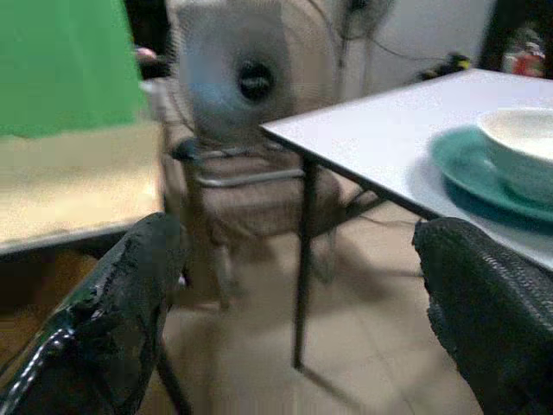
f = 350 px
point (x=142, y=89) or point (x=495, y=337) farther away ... point (x=142, y=89)
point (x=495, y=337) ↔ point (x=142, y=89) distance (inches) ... 27.3
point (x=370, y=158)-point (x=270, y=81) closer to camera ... point (x=370, y=158)
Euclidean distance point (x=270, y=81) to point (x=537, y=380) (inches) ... 36.1
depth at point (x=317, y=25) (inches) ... 36.3
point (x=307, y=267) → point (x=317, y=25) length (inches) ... 24.9
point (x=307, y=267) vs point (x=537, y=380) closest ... point (x=537, y=380)
